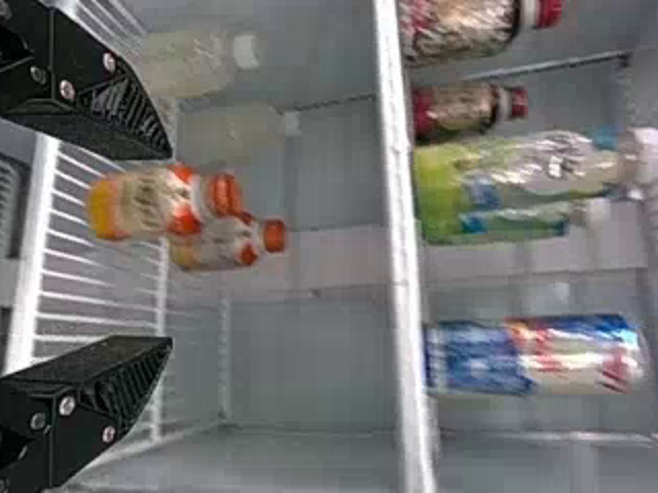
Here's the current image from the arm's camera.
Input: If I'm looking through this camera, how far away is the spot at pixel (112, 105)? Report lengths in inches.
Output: 5.7 in
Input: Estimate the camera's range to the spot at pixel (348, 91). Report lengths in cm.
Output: 64.3 cm
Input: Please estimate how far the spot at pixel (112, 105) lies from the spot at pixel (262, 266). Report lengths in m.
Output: 0.526 m
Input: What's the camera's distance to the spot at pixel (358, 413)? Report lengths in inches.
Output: 23.1 in
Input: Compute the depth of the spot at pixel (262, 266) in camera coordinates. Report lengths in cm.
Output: 66.4 cm
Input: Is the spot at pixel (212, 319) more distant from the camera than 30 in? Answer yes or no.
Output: No
